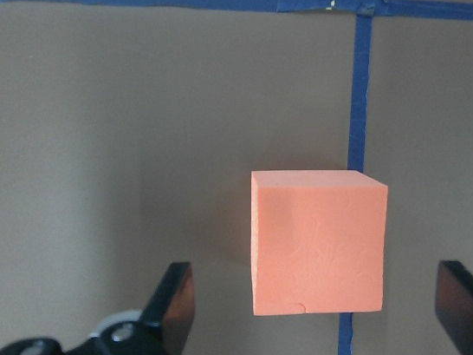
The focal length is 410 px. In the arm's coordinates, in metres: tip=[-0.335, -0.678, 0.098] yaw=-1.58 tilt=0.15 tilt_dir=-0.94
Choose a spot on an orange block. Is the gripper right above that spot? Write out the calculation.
Orange block: at (318, 220)
Where the gripper would land: (304, 253)
Offset right in the image ≈ 0.006 m
Offset up in the image ≈ 0.015 m
Image right, in the arm's axes = (cos(yaw), sin(yaw)) = (cos(-1.58), sin(-1.58)) = (-0.009, -1.000)
Image up, in the arm's axes = (-sin(yaw), cos(yaw)) = (1.000, -0.009)
Move = offset right × image right + offset up × image up = 0.006 × (-0.009, -1.000) + 0.015 × (1.000, -0.009) = (0.015, -0.006) m
Goal = tip + move = (-0.335, -0.678) + (0.015, -0.006) = (-0.320, -0.684) m
Distance to move = √(0.015² + (-0.006)²) = 0.016 m
Lined up (within 0.02 m)? 0.016 < 0.02, so yes
